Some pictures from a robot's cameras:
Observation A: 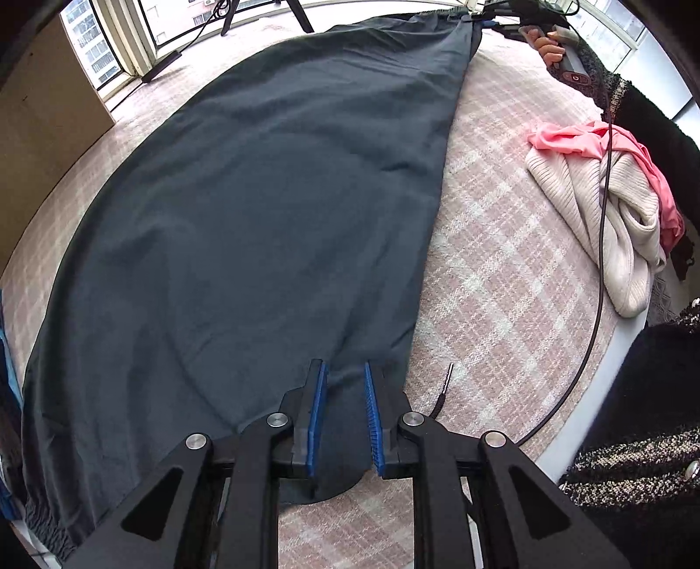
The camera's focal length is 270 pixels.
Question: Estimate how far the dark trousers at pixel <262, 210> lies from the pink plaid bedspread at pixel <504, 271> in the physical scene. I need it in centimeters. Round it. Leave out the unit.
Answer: 16

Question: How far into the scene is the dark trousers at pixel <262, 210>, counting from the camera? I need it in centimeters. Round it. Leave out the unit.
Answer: 16

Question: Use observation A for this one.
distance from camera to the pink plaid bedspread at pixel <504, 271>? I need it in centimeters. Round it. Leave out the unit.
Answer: 16

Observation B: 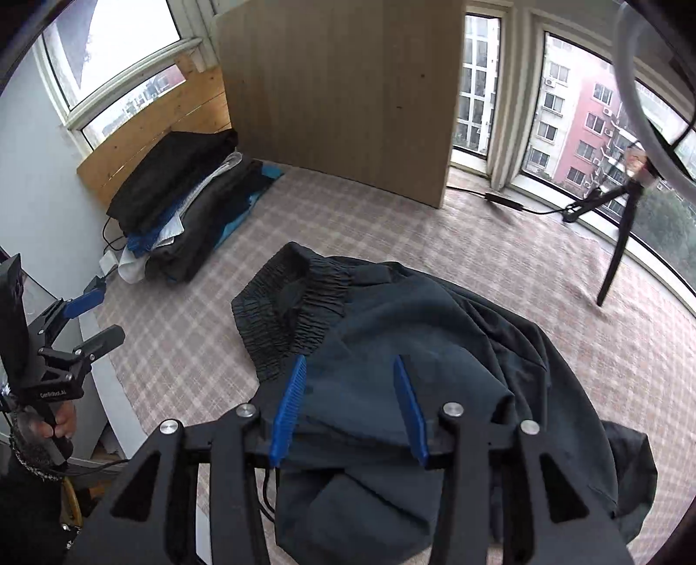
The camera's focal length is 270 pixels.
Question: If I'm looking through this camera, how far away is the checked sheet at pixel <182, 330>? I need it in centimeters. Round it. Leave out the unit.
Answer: 34

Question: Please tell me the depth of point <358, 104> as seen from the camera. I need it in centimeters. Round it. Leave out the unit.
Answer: 34

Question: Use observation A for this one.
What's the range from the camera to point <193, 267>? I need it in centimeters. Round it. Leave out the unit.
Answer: 15

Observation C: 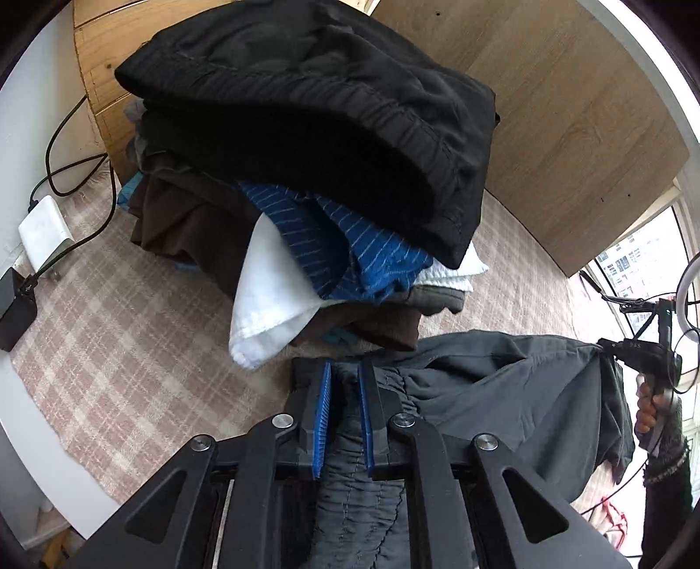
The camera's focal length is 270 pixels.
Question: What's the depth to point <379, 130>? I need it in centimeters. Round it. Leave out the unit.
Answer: 7

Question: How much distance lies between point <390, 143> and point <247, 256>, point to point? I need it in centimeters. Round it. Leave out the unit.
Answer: 7

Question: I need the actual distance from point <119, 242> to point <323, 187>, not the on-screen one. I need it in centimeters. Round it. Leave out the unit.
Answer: 19

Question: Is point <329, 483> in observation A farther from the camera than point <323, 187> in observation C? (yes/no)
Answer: yes

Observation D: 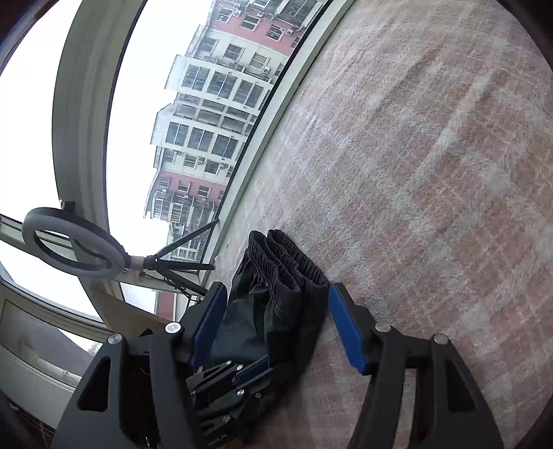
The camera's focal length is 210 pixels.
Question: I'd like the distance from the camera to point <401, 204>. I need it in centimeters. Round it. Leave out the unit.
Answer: 11

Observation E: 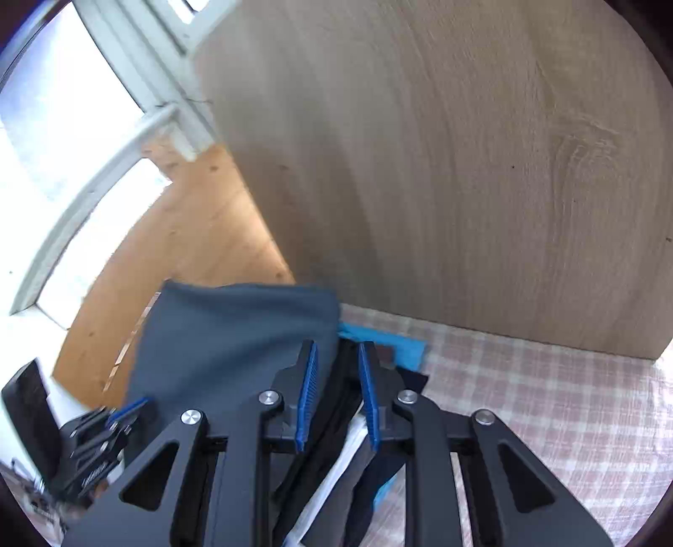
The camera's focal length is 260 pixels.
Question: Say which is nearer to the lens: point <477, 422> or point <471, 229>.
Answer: point <477, 422>

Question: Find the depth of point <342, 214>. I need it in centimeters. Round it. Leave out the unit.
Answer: 25

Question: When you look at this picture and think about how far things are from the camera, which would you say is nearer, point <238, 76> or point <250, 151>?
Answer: point <238, 76>

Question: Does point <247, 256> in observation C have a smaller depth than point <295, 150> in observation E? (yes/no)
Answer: yes

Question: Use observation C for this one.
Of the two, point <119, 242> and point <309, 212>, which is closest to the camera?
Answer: point <309, 212>

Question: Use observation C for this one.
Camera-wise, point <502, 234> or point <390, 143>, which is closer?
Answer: point <390, 143>

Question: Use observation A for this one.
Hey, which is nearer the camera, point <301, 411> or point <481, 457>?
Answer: point <481, 457>

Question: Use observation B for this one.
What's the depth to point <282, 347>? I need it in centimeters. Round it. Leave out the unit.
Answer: 29

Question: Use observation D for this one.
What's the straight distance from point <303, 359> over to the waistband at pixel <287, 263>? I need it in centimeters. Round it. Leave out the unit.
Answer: 9

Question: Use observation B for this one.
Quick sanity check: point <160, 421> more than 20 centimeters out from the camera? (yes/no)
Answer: yes

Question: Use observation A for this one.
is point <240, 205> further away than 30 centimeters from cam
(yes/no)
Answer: no

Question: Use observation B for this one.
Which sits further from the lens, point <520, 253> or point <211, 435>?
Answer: point <520, 253>

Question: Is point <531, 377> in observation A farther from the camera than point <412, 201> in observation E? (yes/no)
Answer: no

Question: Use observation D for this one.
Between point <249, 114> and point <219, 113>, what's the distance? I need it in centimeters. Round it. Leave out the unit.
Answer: 5

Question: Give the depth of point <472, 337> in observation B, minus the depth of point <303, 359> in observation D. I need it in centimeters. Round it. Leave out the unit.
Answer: 8

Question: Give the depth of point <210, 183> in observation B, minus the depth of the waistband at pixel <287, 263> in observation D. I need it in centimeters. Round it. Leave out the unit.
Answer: 18

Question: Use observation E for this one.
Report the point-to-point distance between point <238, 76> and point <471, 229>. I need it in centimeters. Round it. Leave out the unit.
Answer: 26

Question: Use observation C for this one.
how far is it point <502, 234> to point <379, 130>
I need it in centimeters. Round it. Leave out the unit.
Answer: 33

